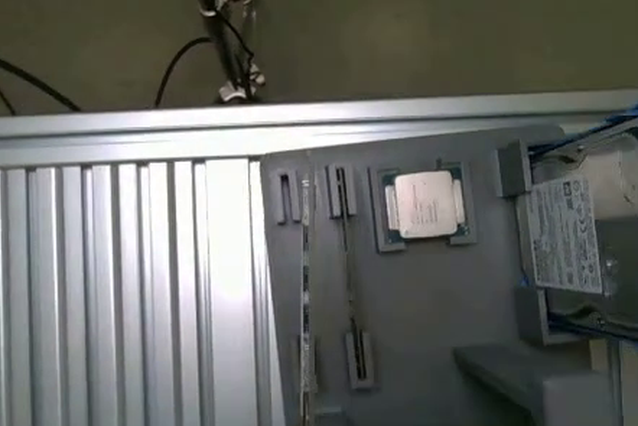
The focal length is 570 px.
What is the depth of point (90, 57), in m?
1.236
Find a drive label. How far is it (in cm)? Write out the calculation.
Location: (582, 231)
Opposite edges: (555, 180), (569, 290)
Size in the image = √((569 − 555)² + (290 − 180)²) = 111 px
Real size ≈ 6.2 cm
Distance = focal length × real size ÷ size in the image = 570 × 6.2 ÷ 111 = 31.8 cm
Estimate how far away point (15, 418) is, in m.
0.394
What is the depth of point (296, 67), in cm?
122.9
